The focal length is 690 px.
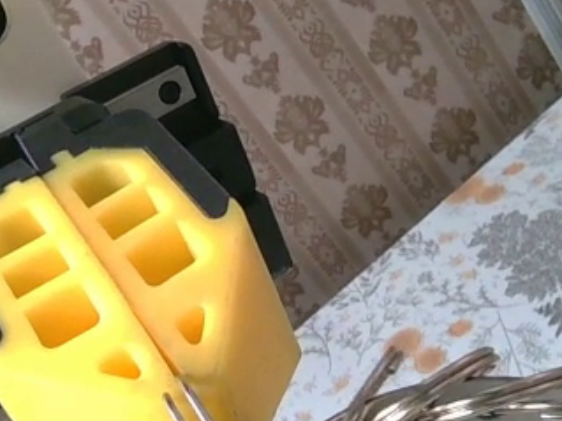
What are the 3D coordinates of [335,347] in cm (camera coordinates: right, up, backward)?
(5.3, -13.8, -70.2)

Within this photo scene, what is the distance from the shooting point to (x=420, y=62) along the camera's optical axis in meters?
0.83

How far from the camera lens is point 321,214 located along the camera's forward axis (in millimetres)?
837

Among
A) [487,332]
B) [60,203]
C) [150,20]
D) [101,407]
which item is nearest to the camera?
[101,407]

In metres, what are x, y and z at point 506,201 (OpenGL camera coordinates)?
(0.224, 0.008, -0.724)

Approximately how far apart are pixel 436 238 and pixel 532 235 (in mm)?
113

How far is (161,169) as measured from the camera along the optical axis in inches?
5.08

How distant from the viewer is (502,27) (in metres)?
0.86

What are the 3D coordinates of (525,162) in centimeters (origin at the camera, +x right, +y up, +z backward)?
(25.4, 4.9, -75.7)

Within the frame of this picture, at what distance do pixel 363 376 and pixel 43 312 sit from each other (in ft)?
1.85

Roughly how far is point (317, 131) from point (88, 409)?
2.387ft

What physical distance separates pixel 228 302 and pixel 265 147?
2.280 ft

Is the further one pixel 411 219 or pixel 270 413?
pixel 411 219

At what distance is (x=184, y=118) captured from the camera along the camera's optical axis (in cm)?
17.8

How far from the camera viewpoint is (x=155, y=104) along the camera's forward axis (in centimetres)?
17.4

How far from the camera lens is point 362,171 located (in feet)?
2.76

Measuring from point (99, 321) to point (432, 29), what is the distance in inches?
30.95

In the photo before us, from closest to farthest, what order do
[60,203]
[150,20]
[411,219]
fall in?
[60,203]
[150,20]
[411,219]

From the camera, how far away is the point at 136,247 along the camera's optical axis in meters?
0.12

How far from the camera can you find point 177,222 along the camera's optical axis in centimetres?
11.9

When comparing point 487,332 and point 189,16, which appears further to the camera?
point 189,16

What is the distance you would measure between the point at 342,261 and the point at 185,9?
35.2 cm
